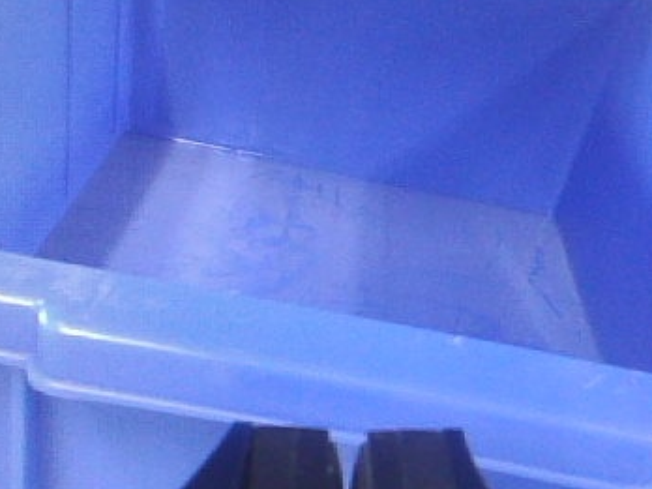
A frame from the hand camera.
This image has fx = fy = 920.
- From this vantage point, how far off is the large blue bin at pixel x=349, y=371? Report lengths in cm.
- Its depth is about 17.7cm.
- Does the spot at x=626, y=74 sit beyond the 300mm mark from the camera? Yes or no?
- yes
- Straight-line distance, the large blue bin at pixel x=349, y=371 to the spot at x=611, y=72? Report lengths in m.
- Roughly 0.474m in a straight line.
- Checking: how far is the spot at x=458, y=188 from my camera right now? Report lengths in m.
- Close to 0.647m.
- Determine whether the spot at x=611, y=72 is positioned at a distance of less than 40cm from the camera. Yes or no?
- no
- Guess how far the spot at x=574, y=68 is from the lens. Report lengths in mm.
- Somewhere near 607mm.
